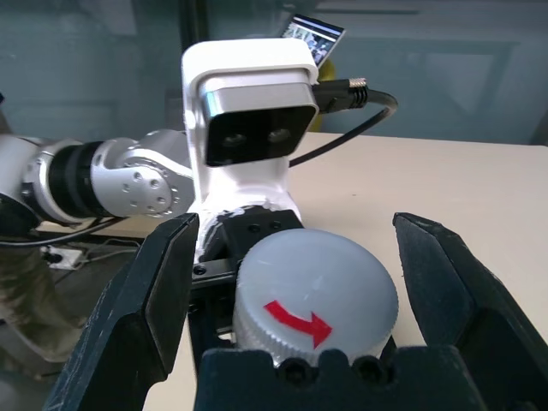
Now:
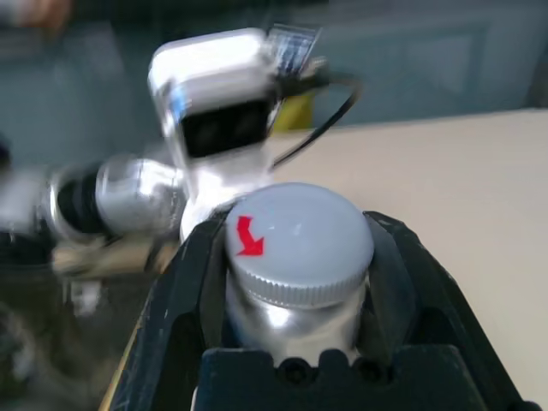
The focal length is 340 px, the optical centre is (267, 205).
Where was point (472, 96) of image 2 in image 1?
[483, 118]
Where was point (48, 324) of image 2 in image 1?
[21, 286]
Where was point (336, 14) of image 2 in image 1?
[363, 13]
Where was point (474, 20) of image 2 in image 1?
[500, 41]
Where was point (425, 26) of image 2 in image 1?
[450, 40]
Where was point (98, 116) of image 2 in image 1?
[103, 79]
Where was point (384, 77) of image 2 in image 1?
[400, 85]
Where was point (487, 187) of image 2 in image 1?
[492, 219]
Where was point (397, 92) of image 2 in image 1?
[410, 102]
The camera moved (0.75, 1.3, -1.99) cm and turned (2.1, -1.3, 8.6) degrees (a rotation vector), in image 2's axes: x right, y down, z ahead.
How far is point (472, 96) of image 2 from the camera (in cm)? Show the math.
Match in image 1: (483, 118)
Lens distortion: small
Without the rotation = (483, 118) rotated by (-2.1, 1.3, -8.6) degrees = (477, 98)
Disparity in x = 477 - 472 = 5 px, too small to triangulate
Depth by eye ≈ 129.5 cm
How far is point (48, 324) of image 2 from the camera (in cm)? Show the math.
Match in image 1: (21, 286)
Lens distortion: small
Without the rotation = (21, 286) rotated by (-2.1, 1.3, -8.6) degrees = (45, 333)
Disparity in y = 333 - 324 = 9 px, too small to triangulate
Depth by eye ≈ 75.8 cm
